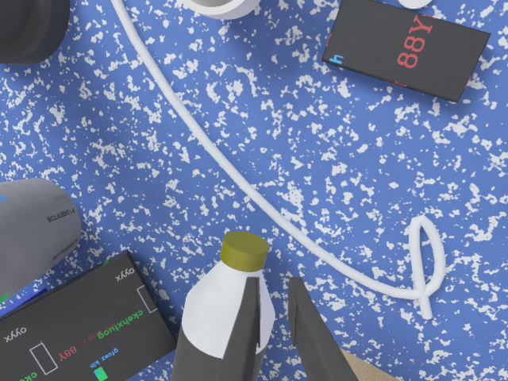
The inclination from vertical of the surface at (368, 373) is 0 degrees.
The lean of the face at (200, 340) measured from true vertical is 72 degrees.
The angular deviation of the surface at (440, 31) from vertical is 90 degrees.
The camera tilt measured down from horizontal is 70 degrees.
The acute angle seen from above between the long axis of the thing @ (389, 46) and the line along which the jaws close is 17 degrees.
